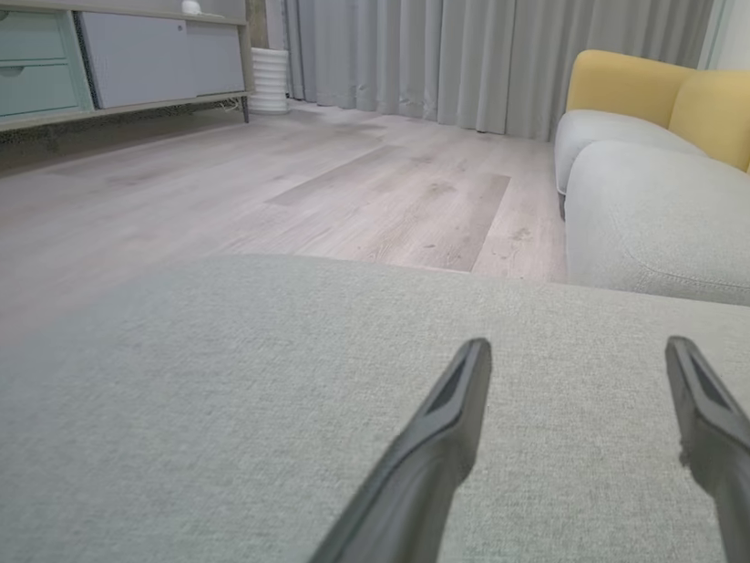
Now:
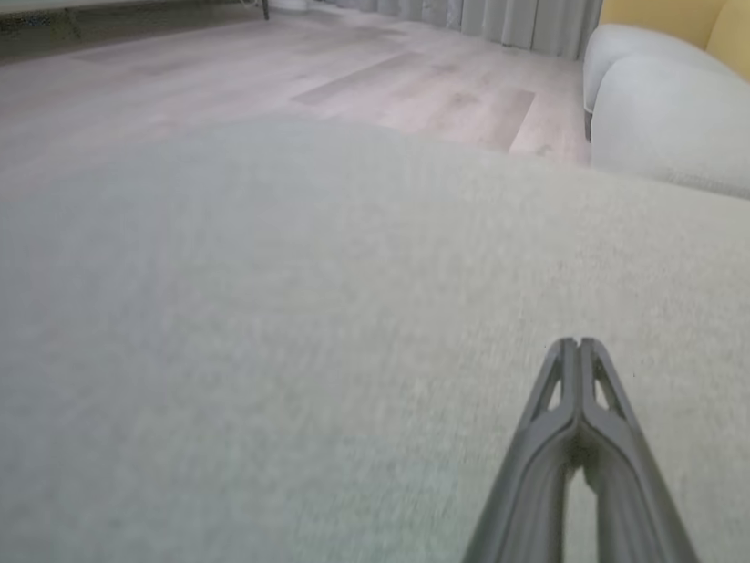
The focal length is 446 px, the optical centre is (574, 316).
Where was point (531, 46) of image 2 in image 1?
[505, 132]
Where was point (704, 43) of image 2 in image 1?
[666, 122]
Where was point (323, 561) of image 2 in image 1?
out of view
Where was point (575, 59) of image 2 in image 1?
[547, 141]
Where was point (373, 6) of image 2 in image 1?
[352, 103]
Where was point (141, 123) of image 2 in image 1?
[111, 237]
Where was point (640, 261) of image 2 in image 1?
[609, 430]
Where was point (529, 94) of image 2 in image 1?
[505, 178]
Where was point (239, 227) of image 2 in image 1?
[146, 445]
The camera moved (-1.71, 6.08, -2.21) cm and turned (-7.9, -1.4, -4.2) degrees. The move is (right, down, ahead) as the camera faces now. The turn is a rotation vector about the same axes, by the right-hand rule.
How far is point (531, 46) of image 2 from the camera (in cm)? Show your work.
In image 1: (505, 132)
Lens distortion: small
With the camera's turn undone = (505, 132) rotated by (7.9, 1.4, 4.2) degrees = (529, 51)
Shift in y = 51 - 46 = 5 px, too small to triangulate
Estimated depth ≈ 329.8 cm
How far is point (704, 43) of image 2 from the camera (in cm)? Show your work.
In image 1: (666, 122)
Lens distortion: small
With the camera's turn undone = (666, 122) rotated by (7.9, 1.4, 4.2) degrees = (702, 51)
Shift in y = 51 - 43 = 8 px, too small to triangulate
Estimated depth ≈ 245.2 cm
